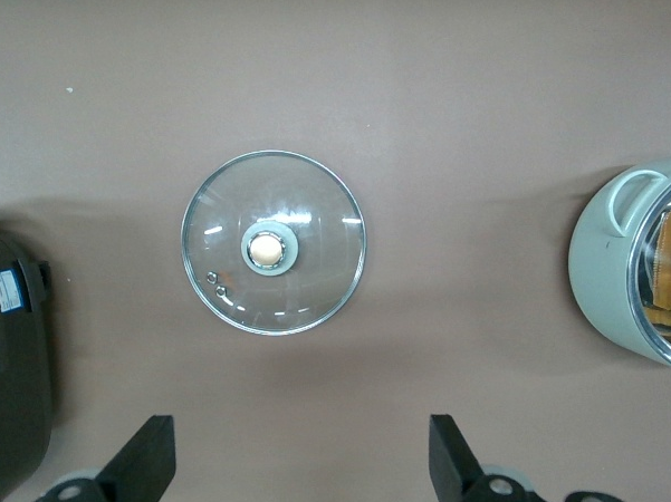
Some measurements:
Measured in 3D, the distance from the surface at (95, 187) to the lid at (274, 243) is 10.0 inches.
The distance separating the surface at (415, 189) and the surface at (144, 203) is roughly 13.8 inches.
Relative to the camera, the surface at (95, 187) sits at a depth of 21.9 inches.
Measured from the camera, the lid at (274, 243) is 20.1 inches away.
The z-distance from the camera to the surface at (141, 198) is 22.0 inches.
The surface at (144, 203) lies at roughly 22.0 inches from the camera.
